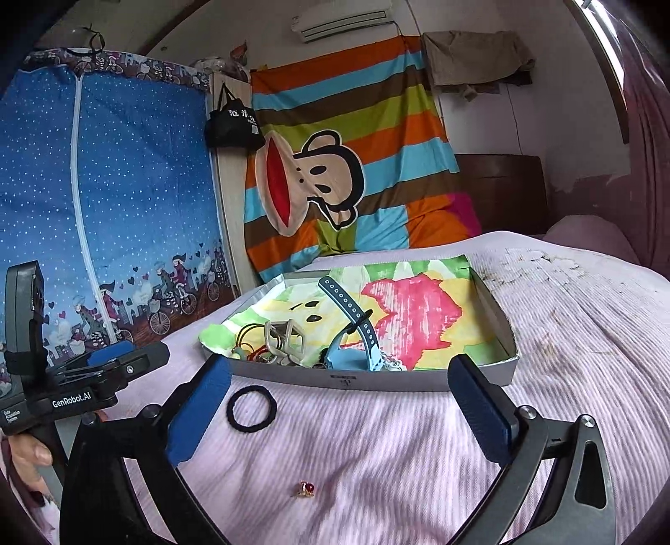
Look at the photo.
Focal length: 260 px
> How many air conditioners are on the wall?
There is one air conditioner on the wall.
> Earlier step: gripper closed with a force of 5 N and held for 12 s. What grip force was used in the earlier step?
The grip force was 5 N.
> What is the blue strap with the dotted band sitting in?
It's in the shallow grey box with the colorful painted bottom.
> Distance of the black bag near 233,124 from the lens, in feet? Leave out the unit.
3.5
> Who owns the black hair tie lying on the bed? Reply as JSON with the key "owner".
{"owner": "can't tell from the photo"}
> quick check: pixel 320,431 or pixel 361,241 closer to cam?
pixel 320,431
